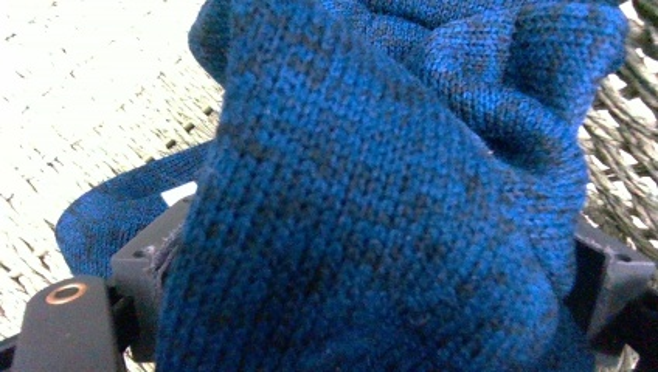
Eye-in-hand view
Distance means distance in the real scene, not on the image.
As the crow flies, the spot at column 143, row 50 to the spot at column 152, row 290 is 4.6 inches.
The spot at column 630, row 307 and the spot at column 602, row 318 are 0.2 inches apart.
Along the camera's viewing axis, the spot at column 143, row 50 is 5.5 inches out.
